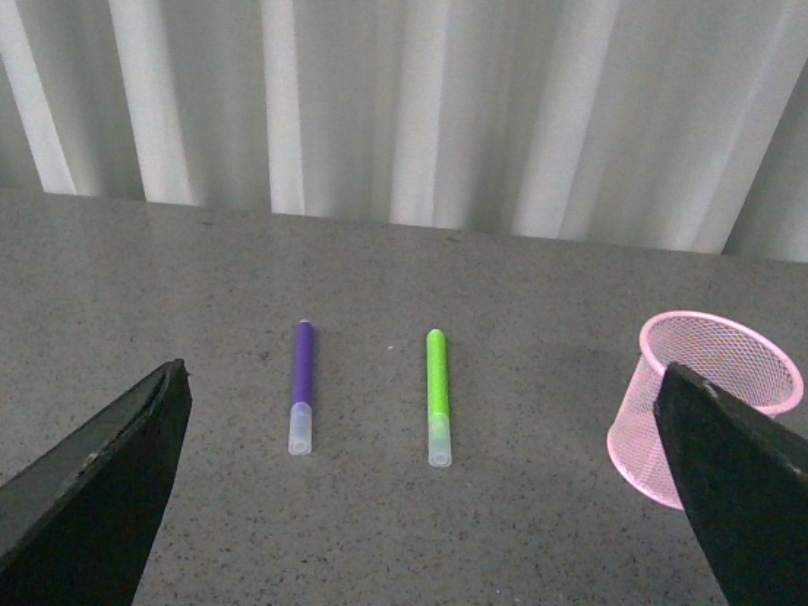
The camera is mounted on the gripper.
how far is the green marker at (438, 393) off the gripper centerline, left or right? (in metres) Answer in JSON. Count right as positive. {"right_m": 0.048}
Is the gap between the fingertips and the purple pen at (300, 384) smaller than 0.2 meters? Answer in JSON. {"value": false}
How far forward along the approach axis does the green marker at (438, 393) sit relative to the gripper's fingertips? (in metres) Answer in JSON. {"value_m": 0.254}
How far do I need to slide sideways to line up with the upright pink cup at (720, 362)? (in metres) Answer in JSON. Count right as positive. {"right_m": 0.233}
